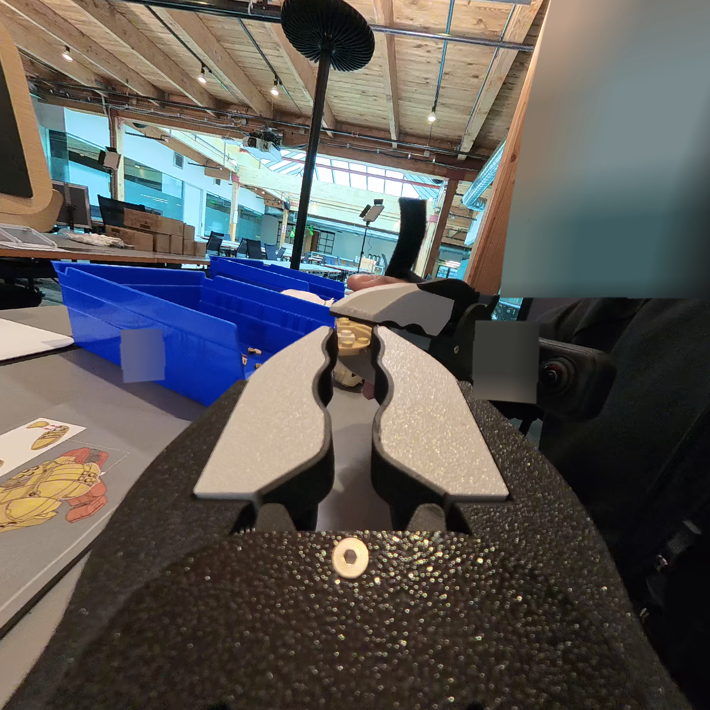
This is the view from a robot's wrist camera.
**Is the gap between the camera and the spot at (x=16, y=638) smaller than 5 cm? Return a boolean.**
False

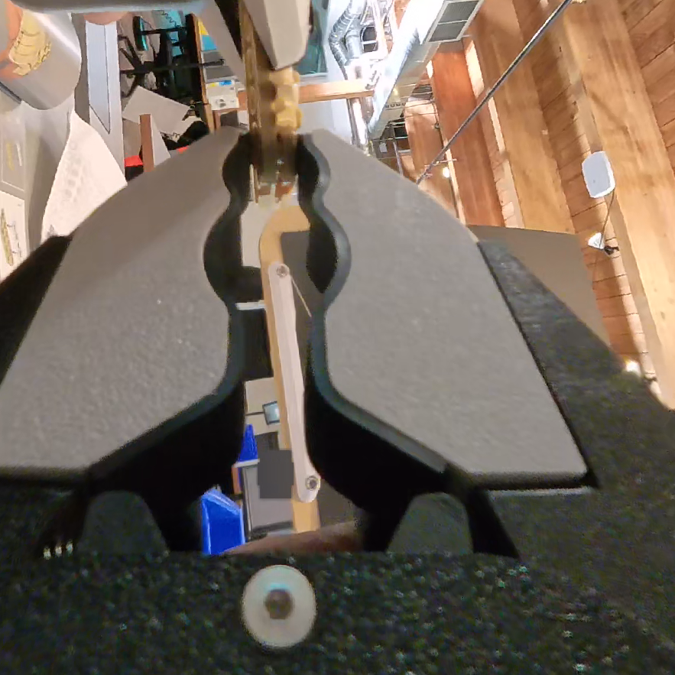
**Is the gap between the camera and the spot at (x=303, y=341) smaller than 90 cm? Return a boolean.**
True

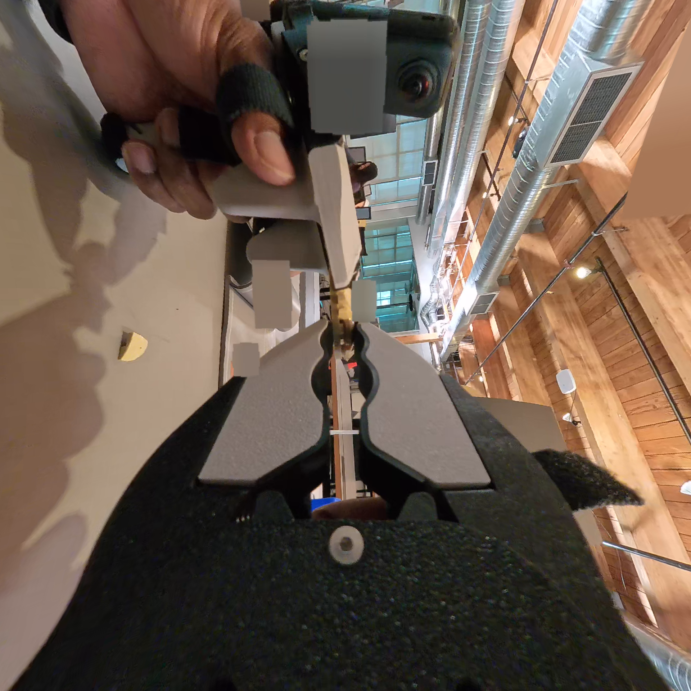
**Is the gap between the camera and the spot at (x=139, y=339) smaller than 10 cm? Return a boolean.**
False

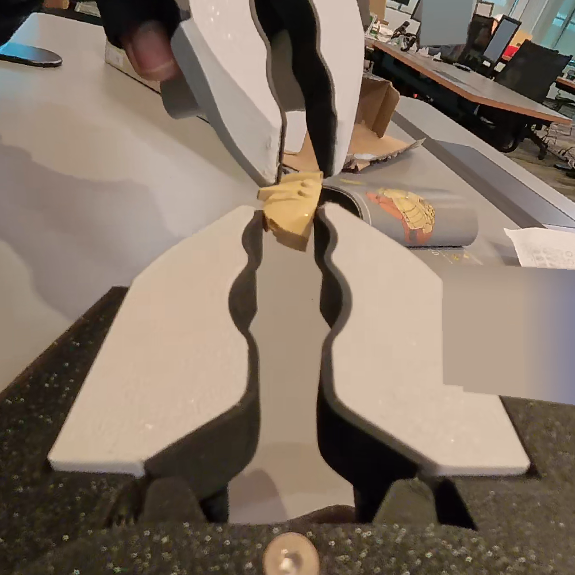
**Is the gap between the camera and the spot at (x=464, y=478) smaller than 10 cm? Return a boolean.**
True

